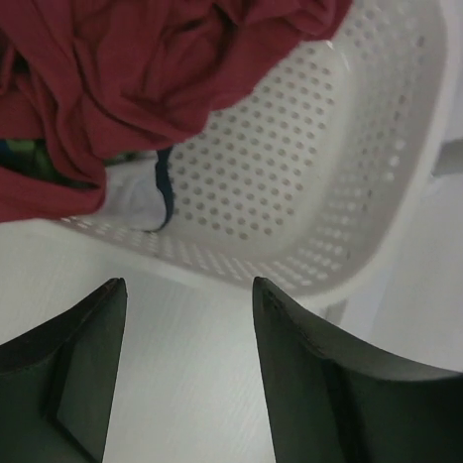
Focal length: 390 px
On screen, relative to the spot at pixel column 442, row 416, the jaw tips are higher.
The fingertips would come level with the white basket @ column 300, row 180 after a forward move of 15.9 cm.
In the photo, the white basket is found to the right of the gripper.
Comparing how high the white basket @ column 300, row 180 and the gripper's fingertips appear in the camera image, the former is higher.
